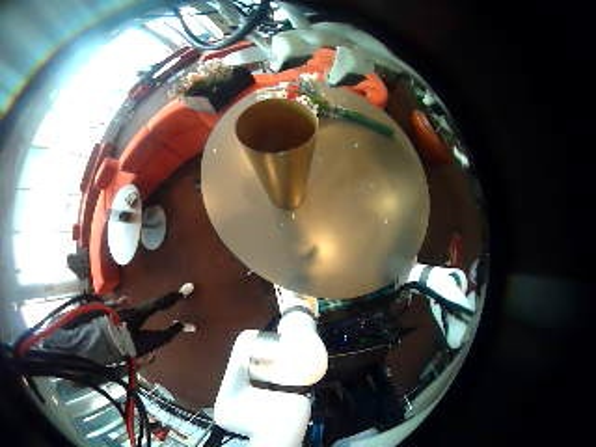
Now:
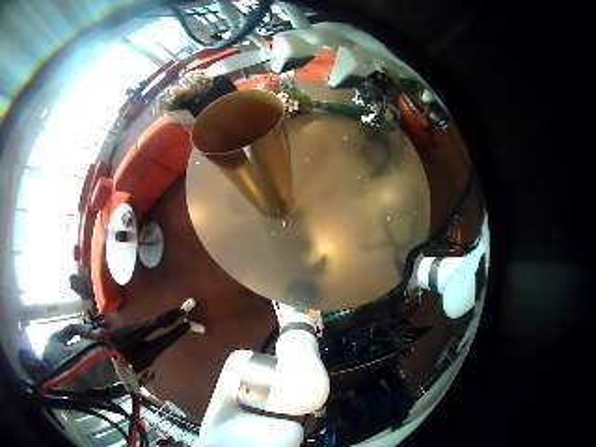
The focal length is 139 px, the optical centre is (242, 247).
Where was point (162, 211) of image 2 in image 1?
[167, 195]
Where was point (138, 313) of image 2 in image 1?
[135, 295]
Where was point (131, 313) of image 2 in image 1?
[128, 295]
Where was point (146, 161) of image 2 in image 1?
[155, 144]
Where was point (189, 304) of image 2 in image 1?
[187, 288]
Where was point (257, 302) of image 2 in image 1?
[256, 291]
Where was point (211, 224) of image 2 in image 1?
[225, 209]
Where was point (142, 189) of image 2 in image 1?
[149, 171]
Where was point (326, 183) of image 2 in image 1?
[335, 183]
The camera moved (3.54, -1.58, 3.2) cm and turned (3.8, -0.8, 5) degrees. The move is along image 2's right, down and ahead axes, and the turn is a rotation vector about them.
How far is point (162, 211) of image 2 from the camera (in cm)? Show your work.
Same point in image 1: (167, 195)
Lens distortion: too large to triangulate
Depth by eye ≈ 158.3 cm
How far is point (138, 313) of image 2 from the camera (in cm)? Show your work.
Same point in image 1: (135, 295)
Lens distortion: too large to triangulate
Depth by eye ≈ 178.3 cm
